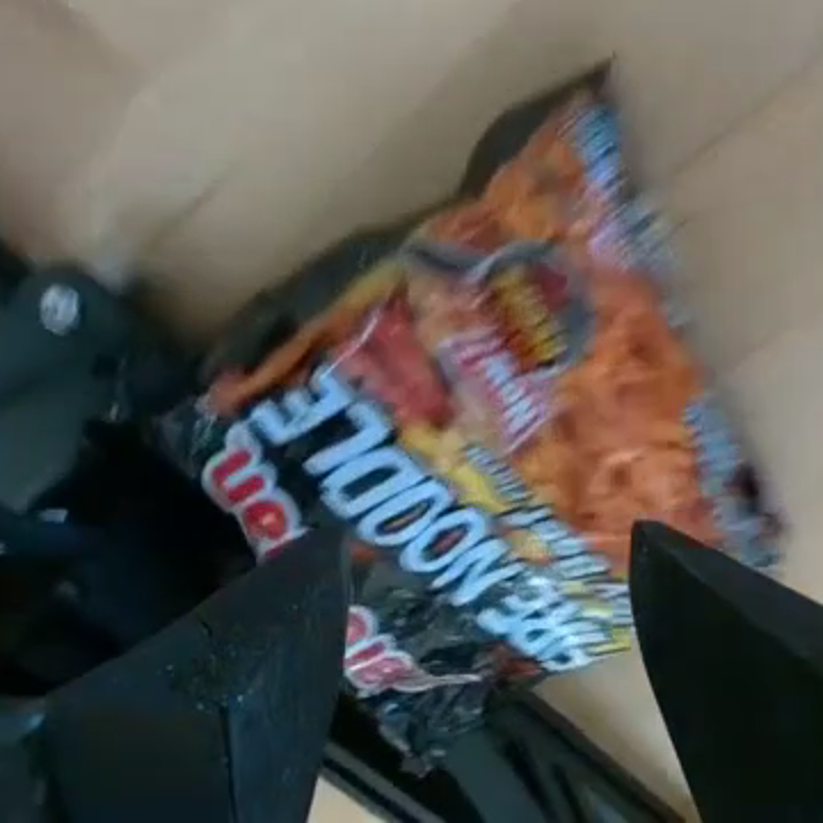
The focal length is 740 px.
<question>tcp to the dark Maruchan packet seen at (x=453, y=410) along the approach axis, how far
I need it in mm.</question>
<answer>~34 millimeters</answer>
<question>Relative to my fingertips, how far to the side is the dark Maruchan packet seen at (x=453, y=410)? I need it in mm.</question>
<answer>4 millimeters left</answer>
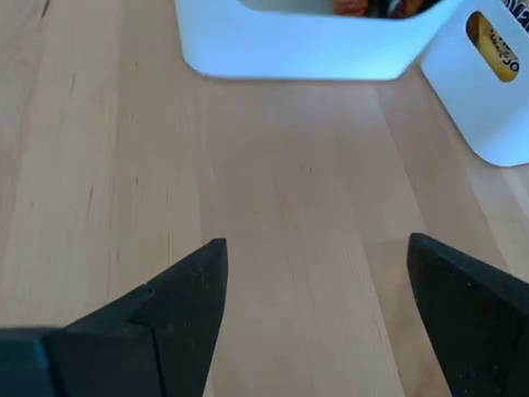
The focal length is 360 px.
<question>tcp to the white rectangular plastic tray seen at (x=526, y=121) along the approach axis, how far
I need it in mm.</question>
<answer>~137 millimeters</answer>
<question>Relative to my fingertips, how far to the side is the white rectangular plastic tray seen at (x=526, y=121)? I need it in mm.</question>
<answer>149 millimeters right</answer>
